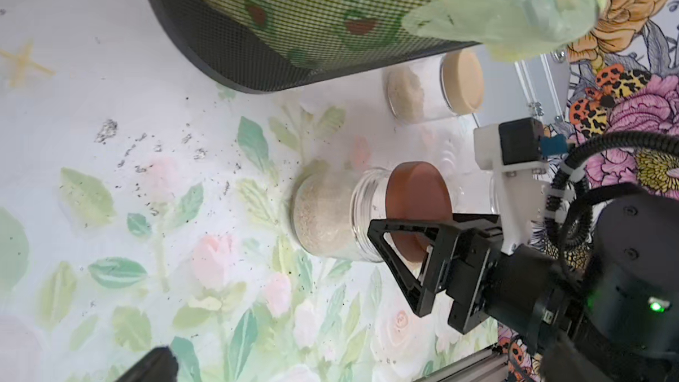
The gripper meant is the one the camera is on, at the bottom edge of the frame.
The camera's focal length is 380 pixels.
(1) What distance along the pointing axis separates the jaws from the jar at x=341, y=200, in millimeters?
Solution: 223 mm.
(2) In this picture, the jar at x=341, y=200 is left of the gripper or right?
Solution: Left.
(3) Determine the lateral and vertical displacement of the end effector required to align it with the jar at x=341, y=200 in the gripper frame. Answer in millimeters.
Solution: 21 mm to the left; 98 mm down.
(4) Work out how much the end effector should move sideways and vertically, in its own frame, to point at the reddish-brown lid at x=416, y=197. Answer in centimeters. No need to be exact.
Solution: 4 cm to the right; 9 cm down.
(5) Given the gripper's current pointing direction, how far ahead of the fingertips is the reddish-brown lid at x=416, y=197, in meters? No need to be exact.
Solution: 0.21 m.
